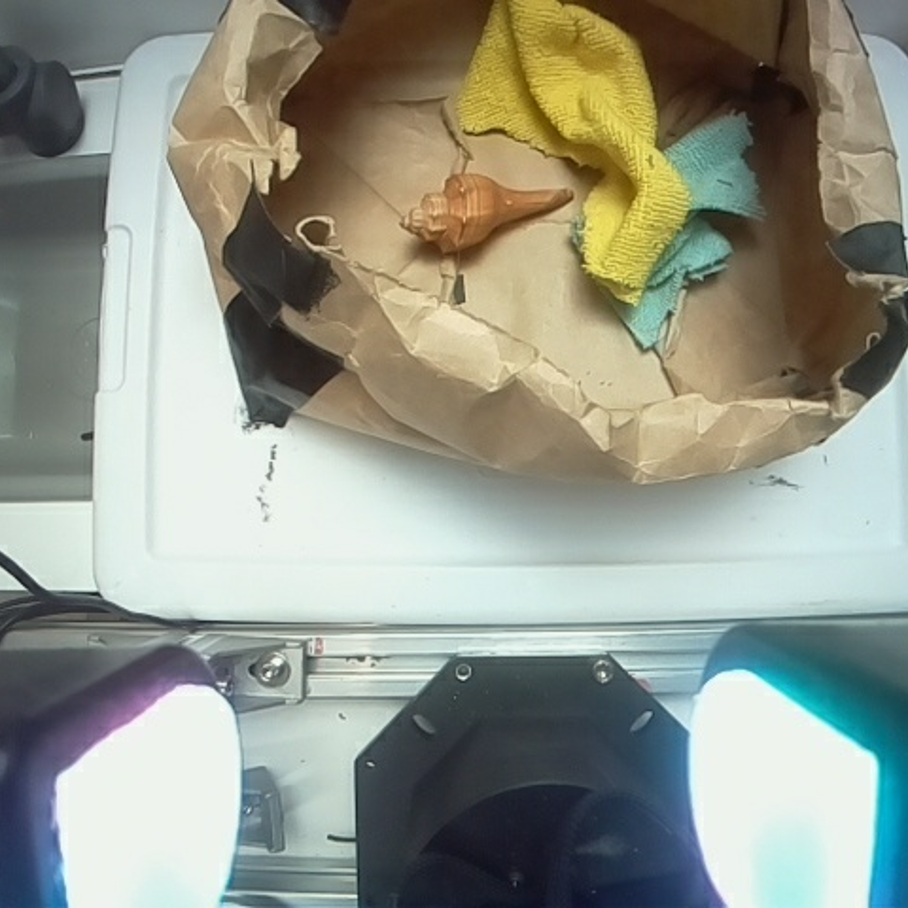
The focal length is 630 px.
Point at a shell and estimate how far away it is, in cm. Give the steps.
Pixel: (453, 218)
Opposite edges: (471, 175), (495, 228)
Span in the image = sqrt((495 - 471)^2 + (228 - 175)^2) = 58 px
Real span ≈ 2.5 cm
Distance from the camera = focal length * real span / span in the image = 630 * 2.5 / 58 = 27.2 cm
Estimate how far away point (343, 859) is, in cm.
27.5
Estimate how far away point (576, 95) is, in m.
0.274
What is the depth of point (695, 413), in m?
0.188
